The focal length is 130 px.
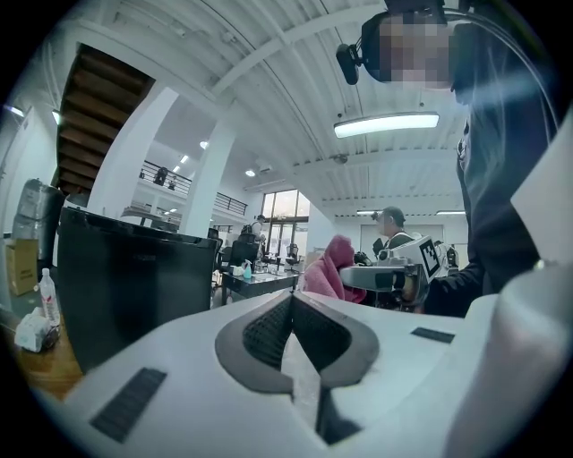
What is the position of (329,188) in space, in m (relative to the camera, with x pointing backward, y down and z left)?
(-3.405, -0.976, -1.039)

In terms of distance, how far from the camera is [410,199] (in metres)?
3.053

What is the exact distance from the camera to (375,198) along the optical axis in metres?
3.498

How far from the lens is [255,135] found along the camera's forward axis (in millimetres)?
1655

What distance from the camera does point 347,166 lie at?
2.132 meters

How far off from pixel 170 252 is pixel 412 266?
50.2cm

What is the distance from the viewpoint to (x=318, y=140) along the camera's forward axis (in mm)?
1905

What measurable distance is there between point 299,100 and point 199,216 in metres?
1.697

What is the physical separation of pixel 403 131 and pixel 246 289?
2.812 meters

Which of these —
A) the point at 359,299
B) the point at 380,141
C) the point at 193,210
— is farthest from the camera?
the point at 380,141

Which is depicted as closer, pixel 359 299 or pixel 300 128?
pixel 359 299

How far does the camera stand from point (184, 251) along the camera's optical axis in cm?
31.6

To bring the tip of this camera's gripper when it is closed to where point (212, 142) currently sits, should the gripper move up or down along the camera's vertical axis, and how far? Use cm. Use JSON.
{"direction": "up", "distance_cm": 91.2}

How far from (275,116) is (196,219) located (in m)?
1.631

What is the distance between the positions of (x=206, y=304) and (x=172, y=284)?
149 mm

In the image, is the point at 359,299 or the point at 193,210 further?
the point at 193,210

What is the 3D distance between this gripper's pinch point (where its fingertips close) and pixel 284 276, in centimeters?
183.4

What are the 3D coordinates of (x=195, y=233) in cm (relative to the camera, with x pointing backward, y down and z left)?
(-105.4, 7.5, 83.5)

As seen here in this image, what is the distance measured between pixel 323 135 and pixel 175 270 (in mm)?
2242

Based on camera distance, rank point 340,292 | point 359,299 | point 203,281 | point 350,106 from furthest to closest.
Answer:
point 350,106 → point 203,281 → point 359,299 → point 340,292

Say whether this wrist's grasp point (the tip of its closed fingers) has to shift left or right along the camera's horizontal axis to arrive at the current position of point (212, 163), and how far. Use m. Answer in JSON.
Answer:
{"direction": "left", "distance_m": 0.777}

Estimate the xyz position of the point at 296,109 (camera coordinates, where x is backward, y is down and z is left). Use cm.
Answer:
(-140.8, -147.4, -8.3)

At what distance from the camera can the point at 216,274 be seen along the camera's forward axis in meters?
2.330

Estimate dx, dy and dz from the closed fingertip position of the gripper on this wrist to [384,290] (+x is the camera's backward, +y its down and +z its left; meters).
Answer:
(-0.047, 0.038, -0.124)

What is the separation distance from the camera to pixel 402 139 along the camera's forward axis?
1451mm

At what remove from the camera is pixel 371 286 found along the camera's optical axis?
0.162 meters

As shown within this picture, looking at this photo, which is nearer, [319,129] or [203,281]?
[203,281]
